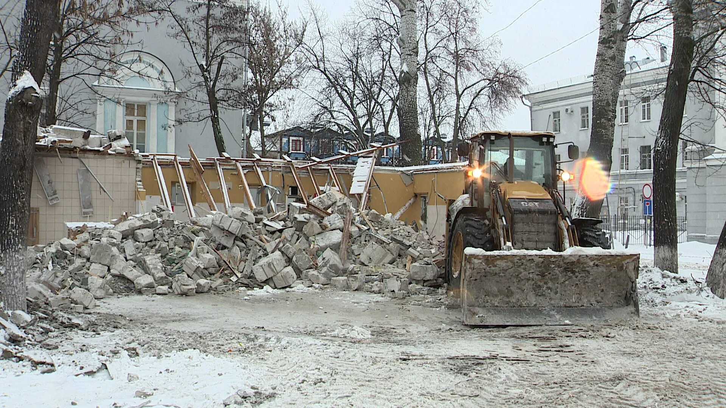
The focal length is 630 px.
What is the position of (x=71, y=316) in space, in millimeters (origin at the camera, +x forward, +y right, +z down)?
(8359, -3853, 1486)

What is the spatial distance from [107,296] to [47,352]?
5.15 metres

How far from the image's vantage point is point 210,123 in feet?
90.6

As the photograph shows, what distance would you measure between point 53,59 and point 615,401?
63.4 feet

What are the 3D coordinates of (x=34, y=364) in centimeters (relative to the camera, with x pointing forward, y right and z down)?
(593, -308, 151)

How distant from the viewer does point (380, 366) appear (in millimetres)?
6309

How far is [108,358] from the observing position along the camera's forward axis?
628 cm

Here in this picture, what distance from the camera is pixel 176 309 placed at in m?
10.1

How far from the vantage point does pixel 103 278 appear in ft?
38.9

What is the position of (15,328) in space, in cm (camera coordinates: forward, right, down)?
(670, -368, 131)

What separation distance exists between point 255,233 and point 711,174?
2060cm

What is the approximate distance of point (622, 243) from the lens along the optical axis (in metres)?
27.1

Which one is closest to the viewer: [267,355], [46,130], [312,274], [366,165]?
[267,355]

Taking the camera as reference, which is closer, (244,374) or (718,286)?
(244,374)

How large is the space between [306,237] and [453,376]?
27.2ft

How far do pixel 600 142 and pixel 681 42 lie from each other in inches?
88.5

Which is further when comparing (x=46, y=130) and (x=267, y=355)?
(x=46, y=130)

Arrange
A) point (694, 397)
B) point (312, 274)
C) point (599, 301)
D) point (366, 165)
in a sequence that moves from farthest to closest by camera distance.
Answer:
point (366, 165) > point (312, 274) > point (599, 301) > point (694, 397)

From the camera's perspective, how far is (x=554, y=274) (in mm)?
8578

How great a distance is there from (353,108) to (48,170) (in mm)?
18073

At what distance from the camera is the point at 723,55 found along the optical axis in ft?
37.7

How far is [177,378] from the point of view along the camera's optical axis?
5.77 m

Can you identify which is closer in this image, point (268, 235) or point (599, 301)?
point (599, 301)
